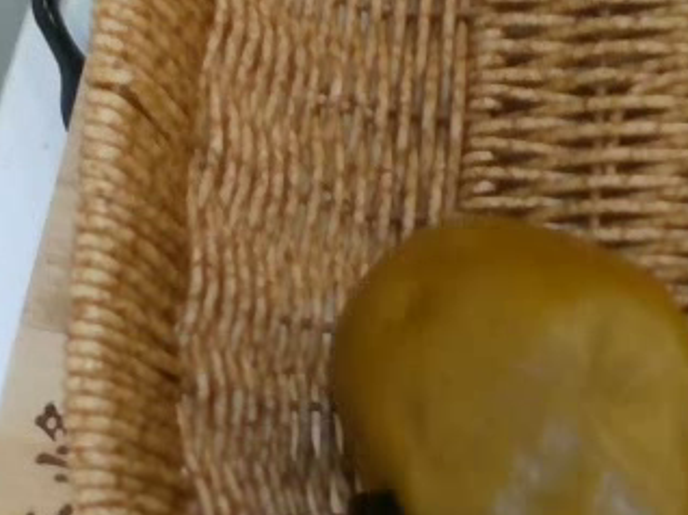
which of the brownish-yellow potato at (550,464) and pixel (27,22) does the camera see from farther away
Pixel (27,22) is more distant.
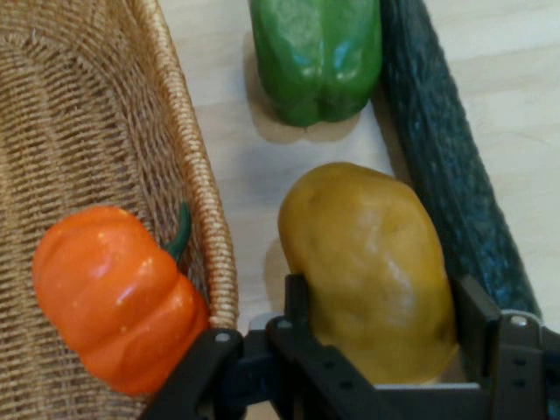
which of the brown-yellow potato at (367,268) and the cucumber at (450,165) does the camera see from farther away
The cucumber is more distant.
